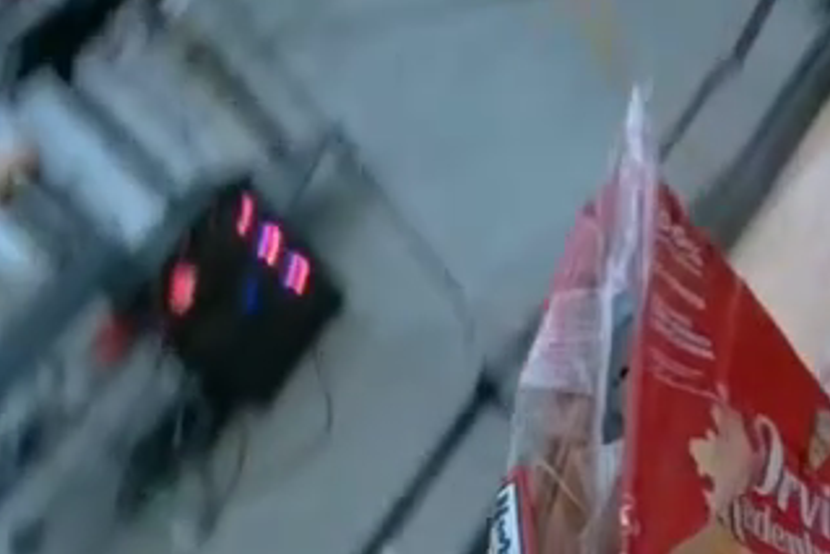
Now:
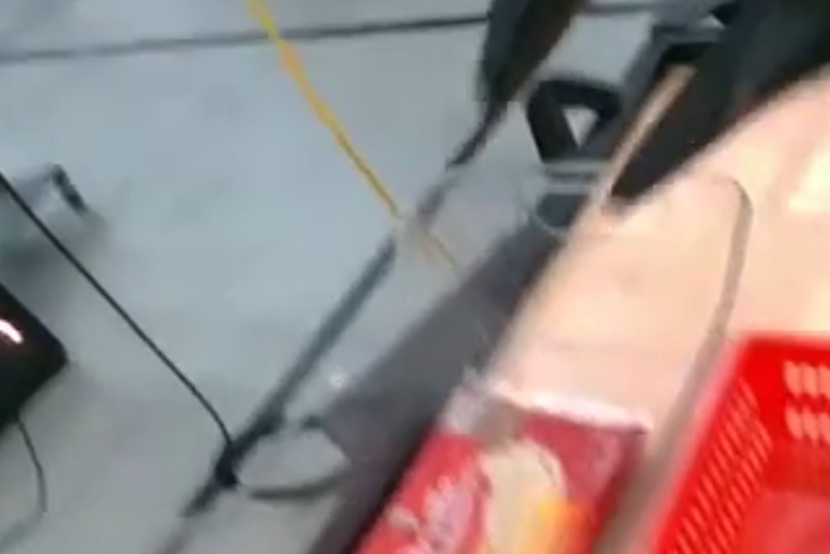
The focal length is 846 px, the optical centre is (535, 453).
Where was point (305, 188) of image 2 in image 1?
[556, 127]
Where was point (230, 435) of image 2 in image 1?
[487, 360]
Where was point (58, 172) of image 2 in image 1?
[336, 136]
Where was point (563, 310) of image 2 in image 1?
out of view
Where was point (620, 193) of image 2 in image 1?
moved
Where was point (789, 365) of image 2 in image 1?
out of view
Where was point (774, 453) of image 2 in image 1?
out of view
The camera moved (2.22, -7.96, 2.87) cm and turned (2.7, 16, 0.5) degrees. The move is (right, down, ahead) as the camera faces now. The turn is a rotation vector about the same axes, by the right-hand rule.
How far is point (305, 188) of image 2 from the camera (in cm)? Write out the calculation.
Match in image 1: (556, 127)
Lens distortion: small
With the camera's turn undone = (556, 127) rotated by (-2.7, -16, -0.5) degrees = (314, 163)
Disparity in y = 163 - 188 = -25 px
Pixels from centre = 163 - 453 = -290 px
Depth = (focal length * move down - pixels from centre * move ahead) / disparity = (846 * (-7.96) - (-290) * 2.87) / (-25) = (-6734.16 - (-832.3)) / (-25) = -5901.86 / (-25) = 236.1 cm
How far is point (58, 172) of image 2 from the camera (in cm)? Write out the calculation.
Match in image 1: (336, 136)
Lens distortion: small
With the camera's turn undone = (336, 136) rotated by (-2.7, -16, -0.5) degrees = (65, 151)
Disparity in y = 151 - 172 = -21 px
Pixels from centre = 151 - 453 = -302 px
Depth = (focal length * move down - pixels from centre * move ahead) / disparity = (846 * (-7.96) - (-302) * 2.87) / (-21) = (-6734.16 - (-866.74)) / (-21) = -5867.42 / (-21) = 279.4 cm
